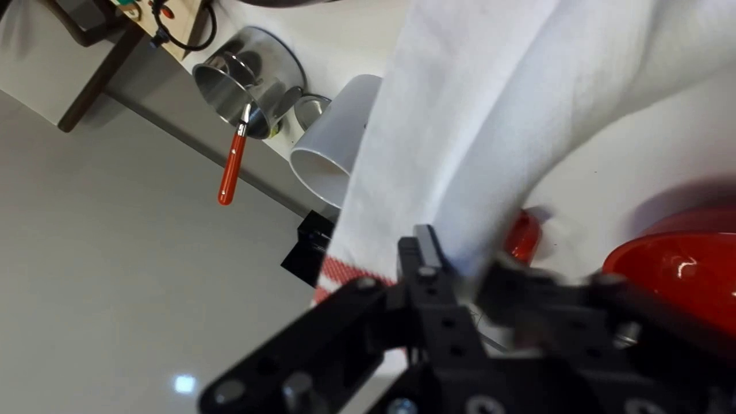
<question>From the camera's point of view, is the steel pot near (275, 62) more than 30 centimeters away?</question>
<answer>Yes.</answer>
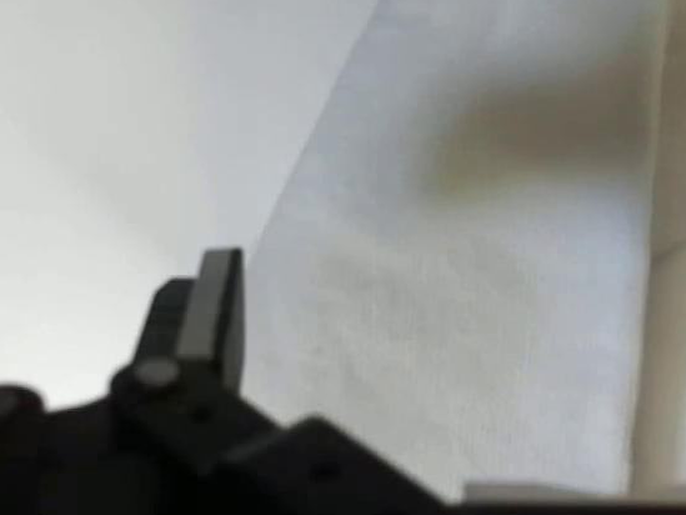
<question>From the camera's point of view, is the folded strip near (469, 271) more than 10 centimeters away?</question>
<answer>Yes.</answer>
